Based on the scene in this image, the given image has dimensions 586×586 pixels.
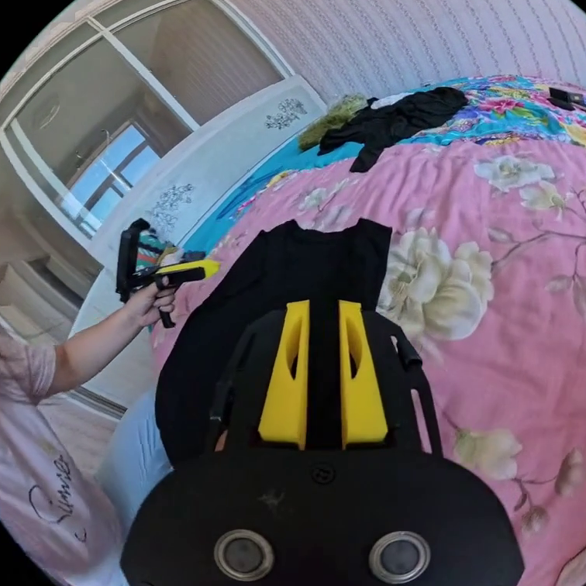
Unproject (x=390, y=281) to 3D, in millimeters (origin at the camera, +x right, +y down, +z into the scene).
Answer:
(127, -16, 266)

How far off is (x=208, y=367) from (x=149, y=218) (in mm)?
1240

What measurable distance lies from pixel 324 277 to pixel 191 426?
0.366 metres

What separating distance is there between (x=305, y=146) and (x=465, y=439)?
1.391 m

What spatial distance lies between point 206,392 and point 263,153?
161.7 cm

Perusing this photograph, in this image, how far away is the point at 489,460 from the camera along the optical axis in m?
0.088

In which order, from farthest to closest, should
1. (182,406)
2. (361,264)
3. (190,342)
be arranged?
(190,342) → (182,406) → (361,264)

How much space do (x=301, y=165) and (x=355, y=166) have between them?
1.466ft

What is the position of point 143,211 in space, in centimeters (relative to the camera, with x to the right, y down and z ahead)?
(-95.0, -50.9, 115.2)

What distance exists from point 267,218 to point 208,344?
0.420 meters

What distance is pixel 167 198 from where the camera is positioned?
1.212m

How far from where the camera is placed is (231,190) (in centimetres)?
139.9

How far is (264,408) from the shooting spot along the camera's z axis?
6.6cm

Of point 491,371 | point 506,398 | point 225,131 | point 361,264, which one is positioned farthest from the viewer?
point 225,131

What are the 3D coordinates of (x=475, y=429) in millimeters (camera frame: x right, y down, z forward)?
(141, 108, 110)

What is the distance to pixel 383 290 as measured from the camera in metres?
0.267

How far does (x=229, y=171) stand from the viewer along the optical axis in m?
1.362

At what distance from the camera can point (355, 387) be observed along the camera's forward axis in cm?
6.8

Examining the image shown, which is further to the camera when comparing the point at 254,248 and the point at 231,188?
the point at 231,188

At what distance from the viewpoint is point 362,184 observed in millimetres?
443

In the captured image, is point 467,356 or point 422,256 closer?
point 467,356

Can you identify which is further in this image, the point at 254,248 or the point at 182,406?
the point at 254,248

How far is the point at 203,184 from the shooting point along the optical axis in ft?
4.271
